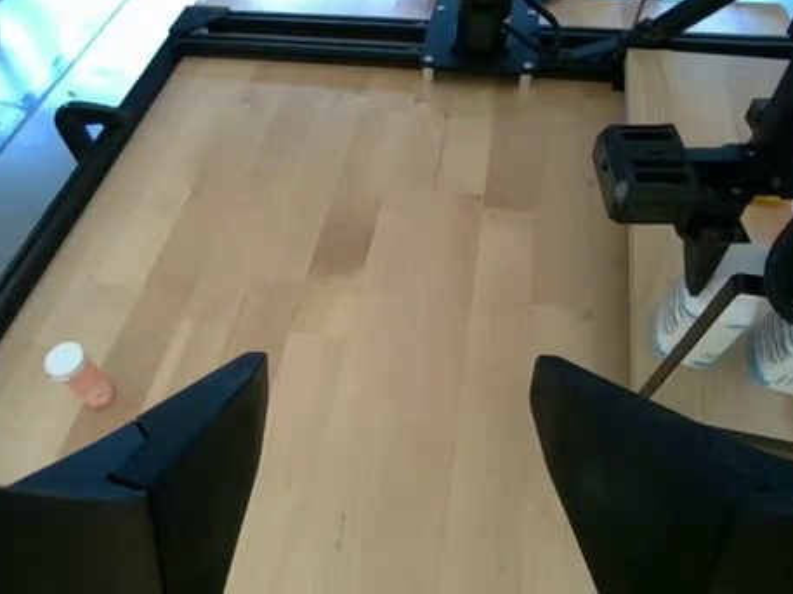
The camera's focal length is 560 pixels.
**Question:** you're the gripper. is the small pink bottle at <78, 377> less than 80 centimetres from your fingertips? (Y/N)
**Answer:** Y

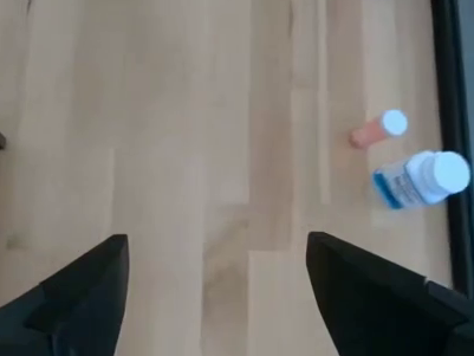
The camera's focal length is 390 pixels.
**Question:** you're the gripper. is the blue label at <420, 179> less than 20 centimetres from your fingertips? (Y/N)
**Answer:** N

